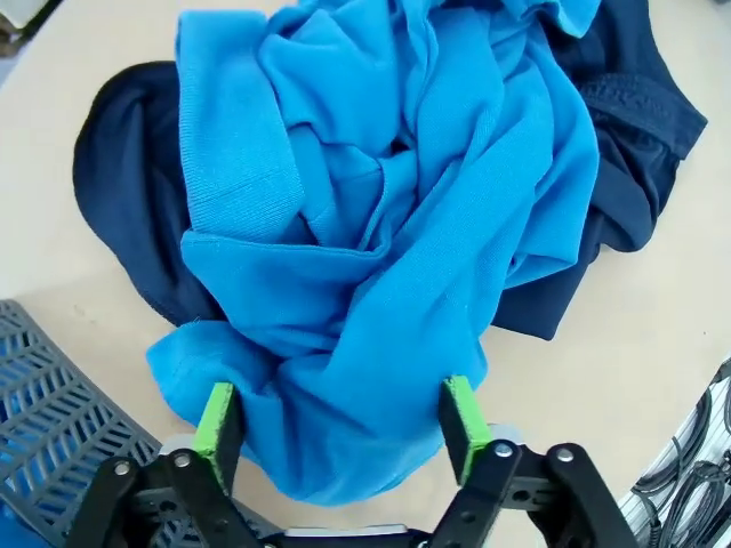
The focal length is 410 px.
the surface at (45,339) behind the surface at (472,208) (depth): 0.078 m
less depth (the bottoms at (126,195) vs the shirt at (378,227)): the shirt
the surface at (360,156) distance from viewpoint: 0.143 m
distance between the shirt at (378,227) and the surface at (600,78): 0.160 m
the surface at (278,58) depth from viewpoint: 0.137 m
